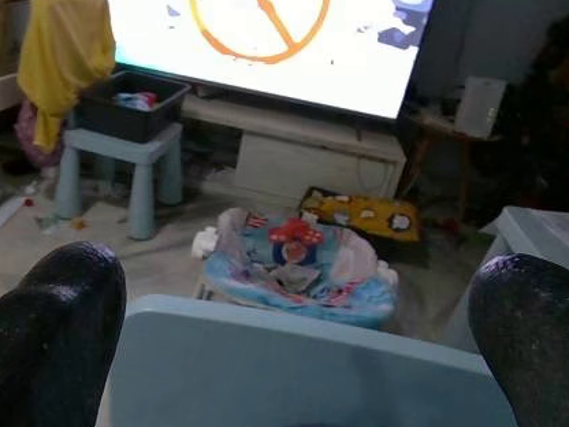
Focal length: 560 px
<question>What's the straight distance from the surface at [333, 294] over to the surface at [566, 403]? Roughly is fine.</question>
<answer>Around 1.21 m.</answer>
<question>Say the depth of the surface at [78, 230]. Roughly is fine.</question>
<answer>That's 1.68 m.</answer>
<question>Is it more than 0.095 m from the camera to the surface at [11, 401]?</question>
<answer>No.</answer>
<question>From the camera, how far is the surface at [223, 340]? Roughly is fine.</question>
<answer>Somewhere near 0.45 m.</answer>
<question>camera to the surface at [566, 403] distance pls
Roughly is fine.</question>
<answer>The surface at [566, 403] sits about 0.08 m away.</answer>
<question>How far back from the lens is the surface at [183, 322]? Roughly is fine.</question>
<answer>That's 0.45 m.</answer>
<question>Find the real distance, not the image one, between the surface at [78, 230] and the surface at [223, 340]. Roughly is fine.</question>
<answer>They're about 1.36 m apart.</answer>
